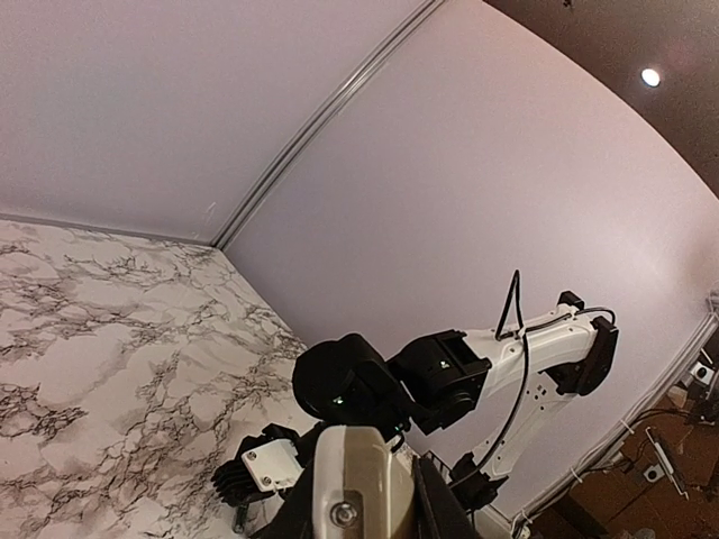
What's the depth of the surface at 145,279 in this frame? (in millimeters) Roughly 555 millimeters.
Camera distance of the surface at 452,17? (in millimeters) Roughly 806 millimeters.
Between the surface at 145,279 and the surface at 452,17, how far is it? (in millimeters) Roughly 928 millimeters.
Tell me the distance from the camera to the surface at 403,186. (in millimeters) Roughly 829 millimeters.
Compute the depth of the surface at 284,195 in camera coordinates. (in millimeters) Roughly 907 millimeters.
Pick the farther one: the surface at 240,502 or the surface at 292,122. The surface at 292,122.
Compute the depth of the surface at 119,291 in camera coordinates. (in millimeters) Roughly 478 millimeters.
